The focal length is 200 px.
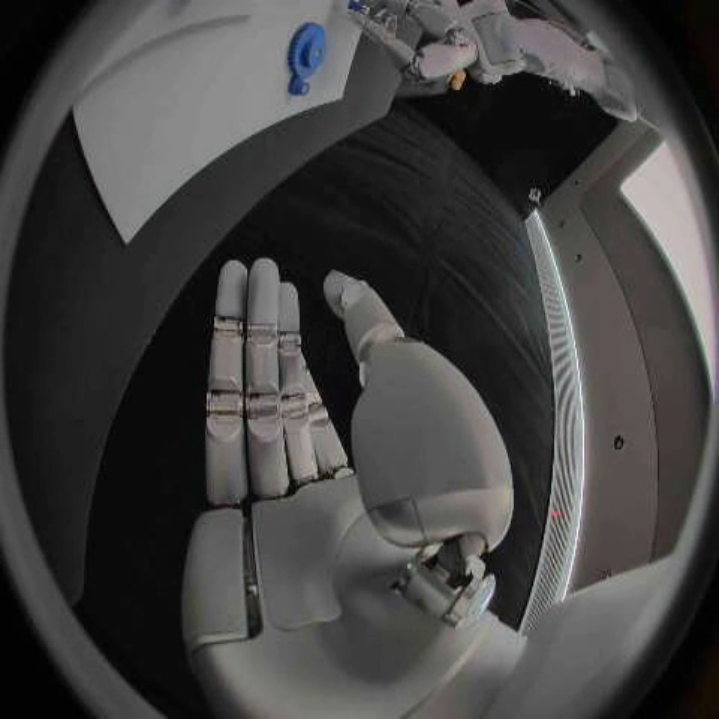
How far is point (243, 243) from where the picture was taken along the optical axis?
0.235 meters

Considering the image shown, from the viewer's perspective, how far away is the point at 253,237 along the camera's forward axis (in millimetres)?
243

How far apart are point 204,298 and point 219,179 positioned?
114 mm

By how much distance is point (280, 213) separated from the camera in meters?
0.270

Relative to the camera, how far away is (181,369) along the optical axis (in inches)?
6.88

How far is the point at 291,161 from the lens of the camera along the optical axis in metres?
0.269

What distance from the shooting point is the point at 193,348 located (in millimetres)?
184

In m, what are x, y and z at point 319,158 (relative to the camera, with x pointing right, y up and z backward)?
(-0.071, 0.334, -0.336)

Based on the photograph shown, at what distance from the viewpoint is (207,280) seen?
0.670 ft

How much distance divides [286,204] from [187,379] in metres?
0.252

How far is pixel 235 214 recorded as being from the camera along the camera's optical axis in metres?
0.225

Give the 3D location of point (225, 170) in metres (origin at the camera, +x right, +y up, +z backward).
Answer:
(-0.145, 0.171, -0.161)

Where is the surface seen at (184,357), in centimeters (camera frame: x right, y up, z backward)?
(-18.8, 0.1, -17.8)

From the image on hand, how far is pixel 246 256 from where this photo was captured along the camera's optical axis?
234 mm
